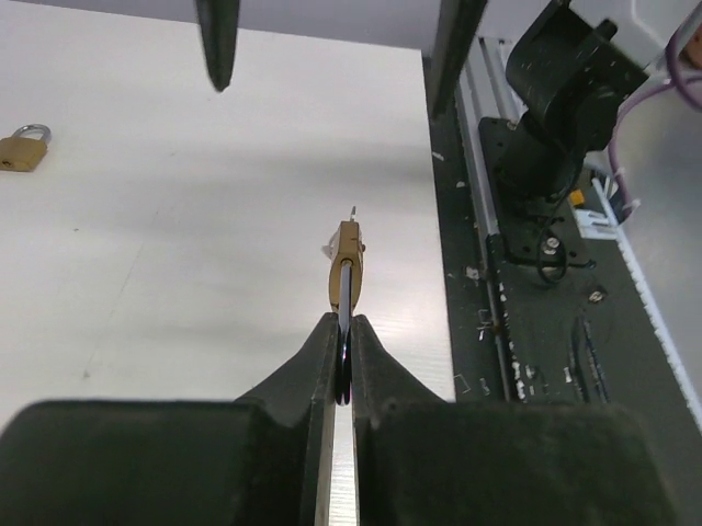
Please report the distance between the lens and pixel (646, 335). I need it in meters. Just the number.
0.319
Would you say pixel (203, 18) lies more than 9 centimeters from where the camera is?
yes
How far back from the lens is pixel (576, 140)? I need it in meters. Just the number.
0.315
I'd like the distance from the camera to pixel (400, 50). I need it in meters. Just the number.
0.563
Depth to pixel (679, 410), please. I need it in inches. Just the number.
11.3
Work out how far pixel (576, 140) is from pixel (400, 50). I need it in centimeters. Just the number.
33.2
